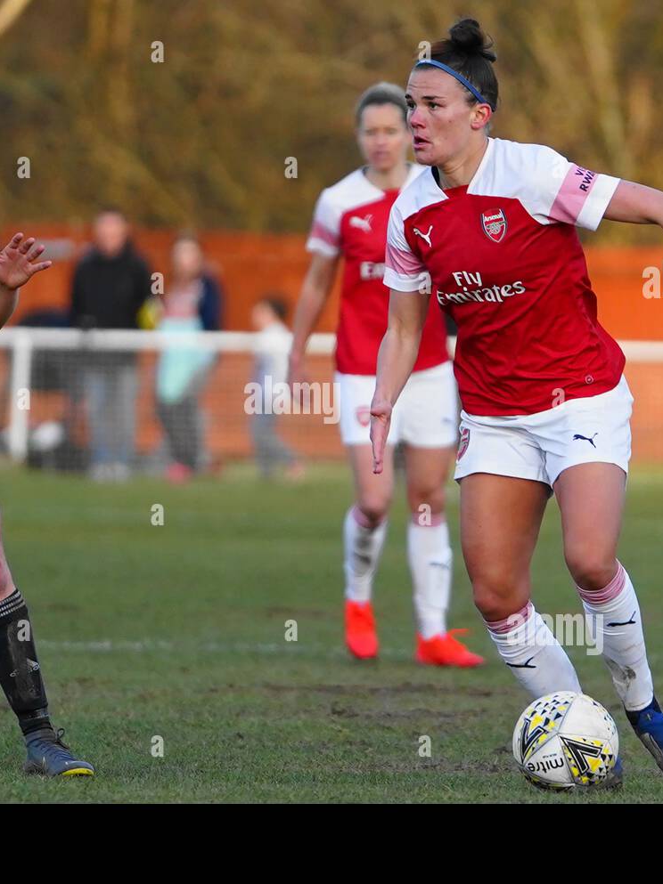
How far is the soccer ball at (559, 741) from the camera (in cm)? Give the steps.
Endpoints: (511, 741), (620, 741)
Real span ≈ 31.8 cm
Apparent span = 620 - 511 = 109 px
Focal length ≈ 1880 px
Distance = focal length * real span / apparent span = 1880 * 31.8 / 109 = 548.5 cm
